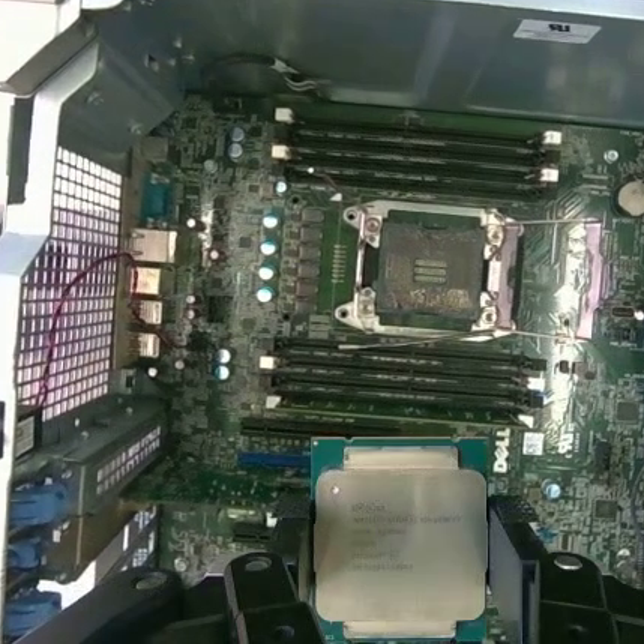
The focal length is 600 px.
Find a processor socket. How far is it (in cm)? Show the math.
Location: (434, 264)
Endpoints: (357, 264), (510, 278)
Size in pixels = sqrt((510 - 357)^2 + (278 - 264)^2) = 154 px
Actual size: about 8.7 cm
Depth = focal length * actual size / size in pixels = 600 * 8.7 / 154 = 33.9 cm
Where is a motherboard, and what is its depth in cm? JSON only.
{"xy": [358, 269], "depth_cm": 33.6}
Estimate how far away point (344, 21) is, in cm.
24.1
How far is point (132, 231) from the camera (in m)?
0.309
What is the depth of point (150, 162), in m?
0.331
